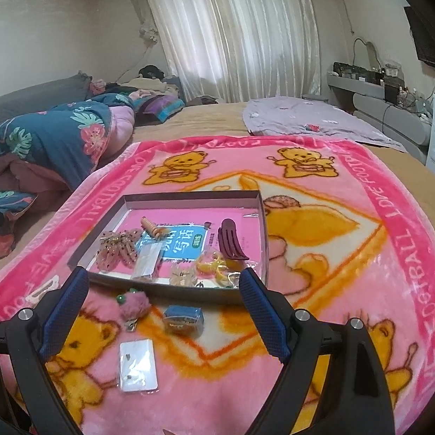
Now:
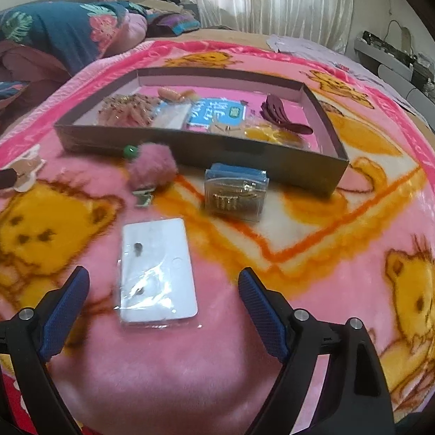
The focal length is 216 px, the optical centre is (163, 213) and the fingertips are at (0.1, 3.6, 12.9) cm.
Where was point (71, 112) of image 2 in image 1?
[77, 251]
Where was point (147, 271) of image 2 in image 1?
[132, 368]
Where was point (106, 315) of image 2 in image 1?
[113, 388]
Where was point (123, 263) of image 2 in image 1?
[120, 364]
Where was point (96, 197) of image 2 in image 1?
[103, 321]
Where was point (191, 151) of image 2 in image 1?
[161, 290]
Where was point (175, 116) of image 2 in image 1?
[149, 260]
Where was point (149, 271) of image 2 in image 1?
[133, 368]
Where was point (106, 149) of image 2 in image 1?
[105, 285]
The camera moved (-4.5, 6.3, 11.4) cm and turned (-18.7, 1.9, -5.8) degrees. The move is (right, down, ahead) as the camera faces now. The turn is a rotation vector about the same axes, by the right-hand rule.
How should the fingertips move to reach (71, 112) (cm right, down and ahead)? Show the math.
Same point in image 1: (77, 251)
Lens distortion: too large to triangulate
Depth by eye ≈ 23.8 cm
Right of the camera ≈ -11.8 cm
Down from the camera ≈ -13.0 cm
From the fingertips = (right, down, depth) − fingertips = (-11.8, -13.0, 23.8) − (0.1, 3.6, 12.9) = (-11.9, -16.6, 10.9) cm
Between the fingers? no
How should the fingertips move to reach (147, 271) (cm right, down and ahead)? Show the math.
Same point in image 1: (132, 368)
Lens distortion: too large to triangulate
Depth by eye ≈ 11.8 cm
Right of the camera = (x − centre x) × depth ÷ focal length = (147 − 163) × 11.8 ÷ 216 = -0.9 cm
Down from the camera = (y − centre y) × depth ÷ focal length = (271 − 213) × 11.8 ÷ 216 = 3.2 cm
From the fingertips = (right, down, depth) − fingertips = (-0.9, 3.2, 11.8) − (0.1, 3.6, 12.9) = (-1.0, -0.4, -1.1) cm
Between the fingers? yes
